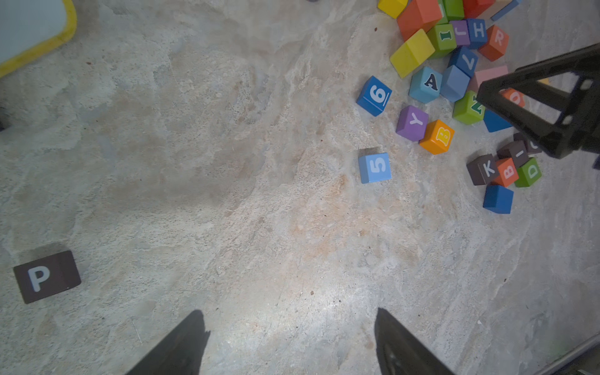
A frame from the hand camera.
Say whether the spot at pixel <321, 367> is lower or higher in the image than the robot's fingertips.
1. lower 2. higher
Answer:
1.
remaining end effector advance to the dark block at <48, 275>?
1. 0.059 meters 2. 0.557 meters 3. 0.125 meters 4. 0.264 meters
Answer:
1.
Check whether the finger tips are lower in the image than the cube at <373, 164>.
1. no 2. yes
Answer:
2.
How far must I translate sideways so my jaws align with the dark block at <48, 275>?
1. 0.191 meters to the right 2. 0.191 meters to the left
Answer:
2.
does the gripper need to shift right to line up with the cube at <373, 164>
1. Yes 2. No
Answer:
1.
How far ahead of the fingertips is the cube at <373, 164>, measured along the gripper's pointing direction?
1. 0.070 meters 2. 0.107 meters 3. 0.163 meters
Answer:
3.
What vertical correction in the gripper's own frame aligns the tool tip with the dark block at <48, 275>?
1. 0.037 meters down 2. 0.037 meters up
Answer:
1.
